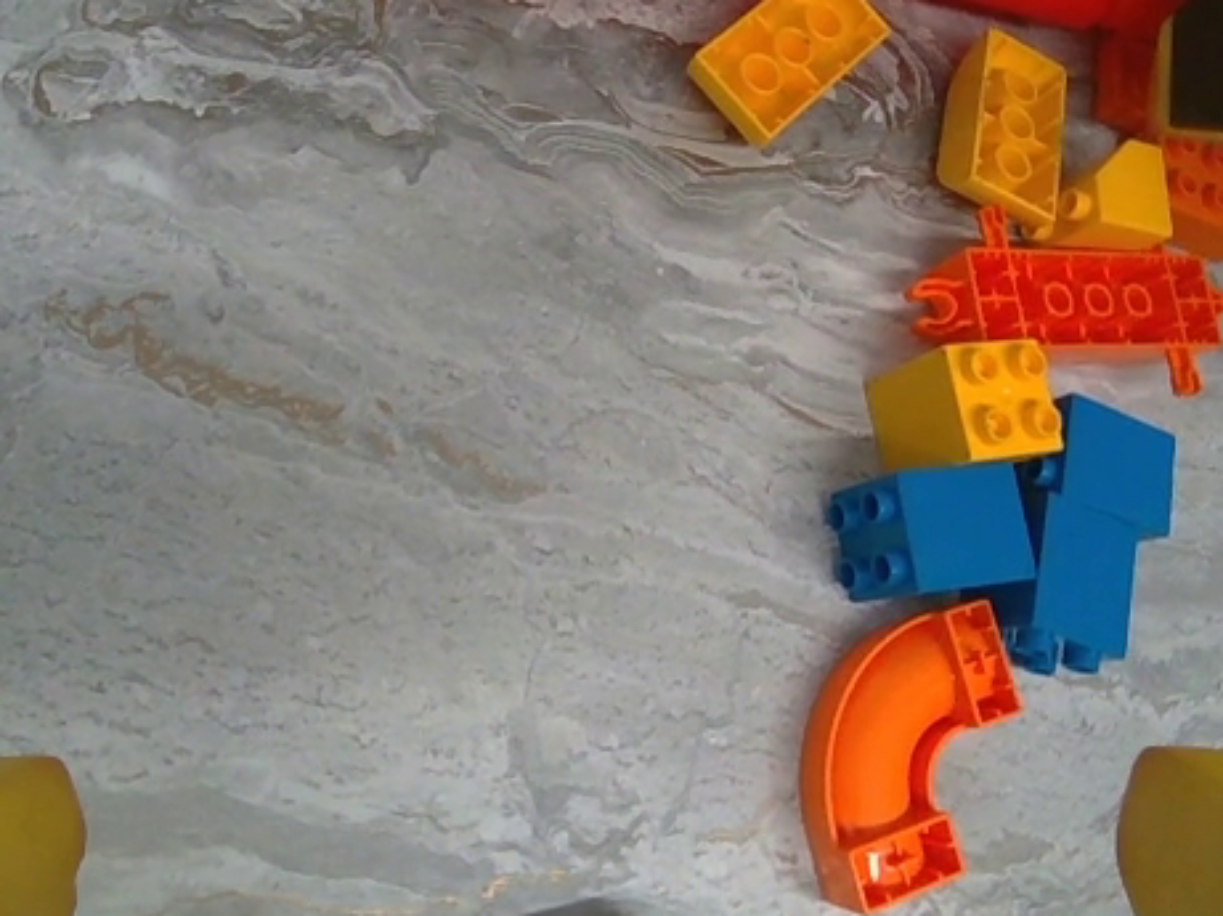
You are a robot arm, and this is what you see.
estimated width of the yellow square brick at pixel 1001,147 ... 0.04 meters.
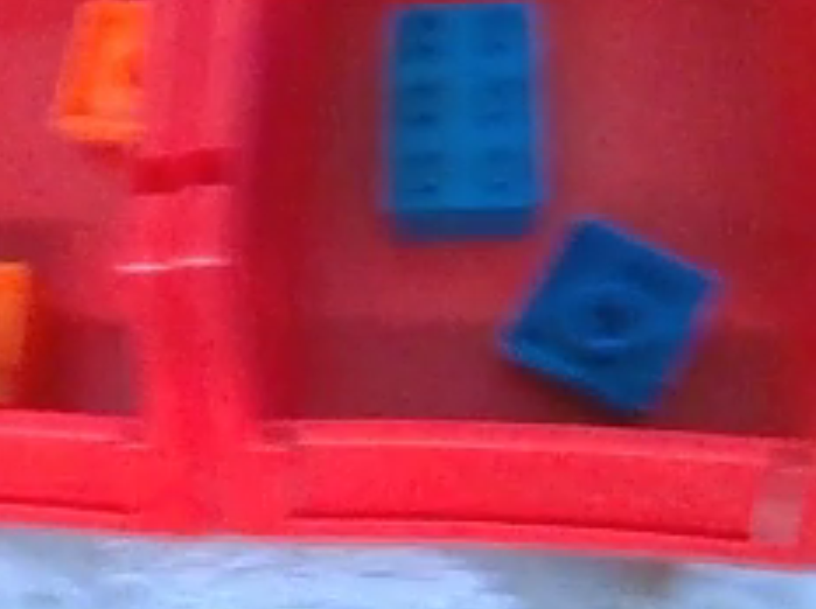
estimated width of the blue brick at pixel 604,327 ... 0.03 meters.
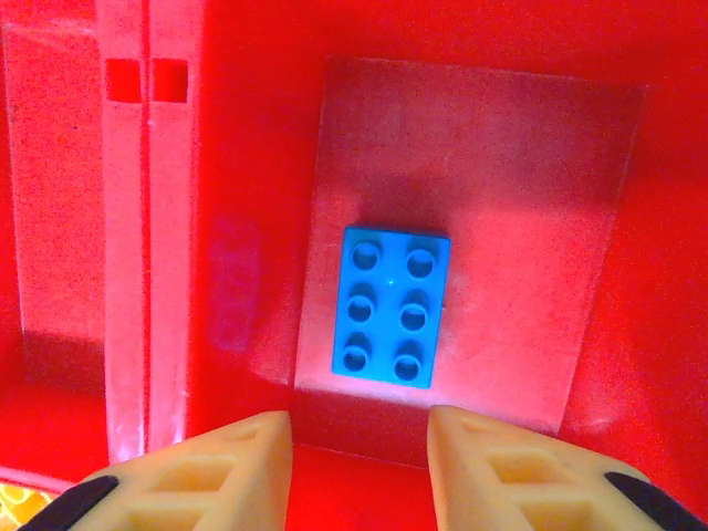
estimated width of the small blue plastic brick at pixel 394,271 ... 0.03 meters.
